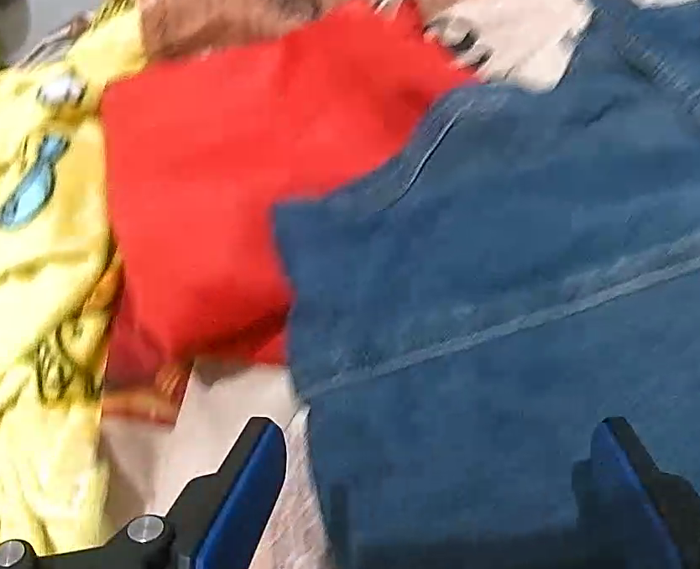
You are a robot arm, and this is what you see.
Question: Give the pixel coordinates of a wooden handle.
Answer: Not in the image

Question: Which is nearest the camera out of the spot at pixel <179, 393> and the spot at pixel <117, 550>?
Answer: The spot at pixel <117, 550>

